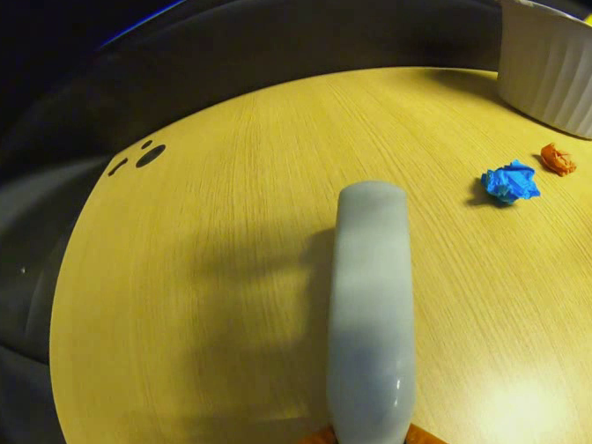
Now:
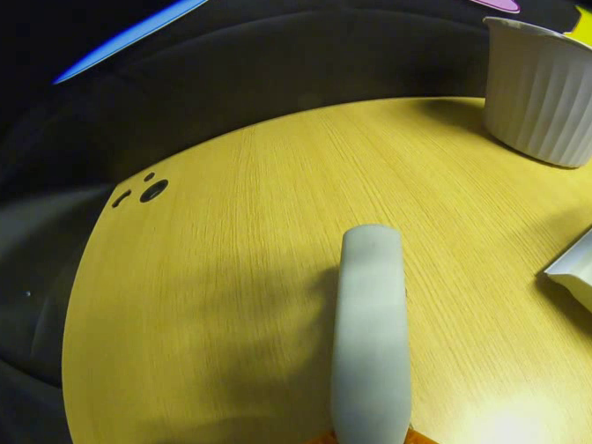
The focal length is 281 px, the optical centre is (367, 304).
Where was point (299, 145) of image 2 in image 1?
[308, 106]
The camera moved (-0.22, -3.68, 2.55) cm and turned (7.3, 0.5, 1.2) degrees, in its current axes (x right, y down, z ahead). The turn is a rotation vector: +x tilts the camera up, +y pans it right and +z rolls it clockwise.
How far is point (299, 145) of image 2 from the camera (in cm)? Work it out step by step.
Match in image 1: (308, 106)
Lens distortion: too large to triangulate
Depth by eye ≈ 30.4 cm
